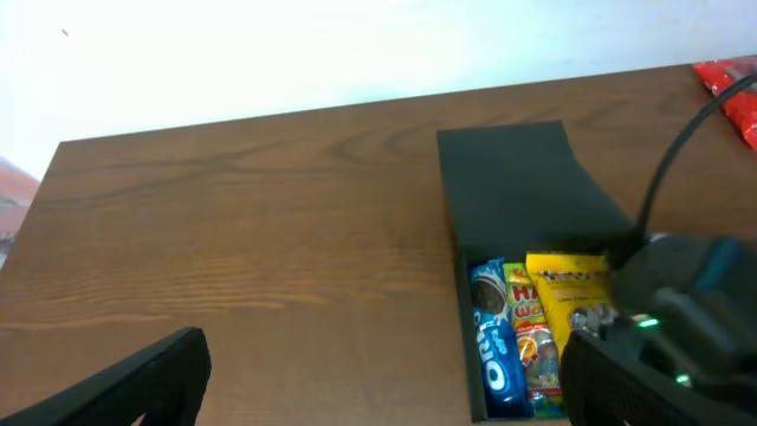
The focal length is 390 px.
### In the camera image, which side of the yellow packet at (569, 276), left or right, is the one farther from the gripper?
Right.

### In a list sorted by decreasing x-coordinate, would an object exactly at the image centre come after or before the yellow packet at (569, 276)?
After.

